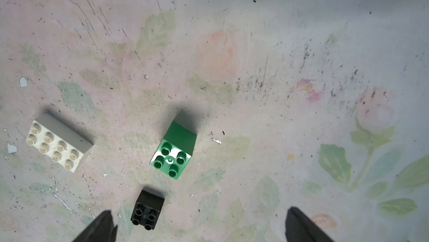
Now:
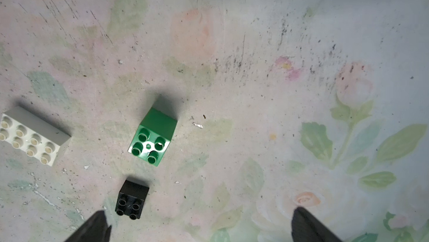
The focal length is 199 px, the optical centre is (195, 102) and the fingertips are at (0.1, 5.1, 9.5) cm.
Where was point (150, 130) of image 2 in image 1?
[173, 144]
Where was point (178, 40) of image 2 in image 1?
[203, 59]
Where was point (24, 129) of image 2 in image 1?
[51, 136]
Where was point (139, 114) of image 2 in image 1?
[160, 127]
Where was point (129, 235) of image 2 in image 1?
out of view
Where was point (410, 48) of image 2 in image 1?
out of view
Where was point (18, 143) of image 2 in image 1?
[45, 149]
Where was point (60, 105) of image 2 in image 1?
[86, 114]
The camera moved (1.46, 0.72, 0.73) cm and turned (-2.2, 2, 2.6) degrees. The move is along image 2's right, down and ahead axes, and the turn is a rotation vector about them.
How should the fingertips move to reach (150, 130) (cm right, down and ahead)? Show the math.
In image 1: (173, 144)
Lens distortion: small
Without the rotation = (173, 144) rotated by (2.2, -2, -2.6) degrees = (168, 137)
Parallax in x = 168 - 150 = 18 px
Pixels from centre = 168 - 195 = -27 px
Depth = (focal length * move right - pixels from centre * move ahead) / parallax = (199 * 1.46 - (-27) * 0.73) / 18 = (290.54 - (-19.71)) / 18 = 310.25 / 18 = 17.2 cm
Right of the camera: about -3.8 cm
Down from the camera: about 2.2 cm
Offset = (right, down, depth) - fingertips = (-3.8, 2.2, 17.2) - (0.1, 5.1, 9.5) = (-3.9, -2.9, 7.7) cm
Would closing now pinch that exact spot? no
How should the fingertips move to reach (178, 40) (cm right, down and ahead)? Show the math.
In image 1: (203, 59)
Lens distortion: small
Without the rotation = (203, 59) rotated by (2.2, -2, -2.6) degrees = (194, 51)
Parallax in x = 194 - 178 = 16 px
Pixels from centre = 194 - 195 = -1 px
Depth = (focal length * move right - pixels from centre * move ahead) / parallax = (199 * 1.46 - (-1) * 0.73) / 16 = (290.54 - (-0.73)) / 16 = 291.27 / 16 = 18.2 cm
Right of the camera: about -1.5 cm
Down from the camera: about -5.3 cm
Offset = (right, down, depth) - fingertips = (-1.5, -5.3, 18.2) - (0.1, 5.1, 9.5) = (-1.6, -10.4, 8.7) cm
Would closing now pinch that exact spot? no
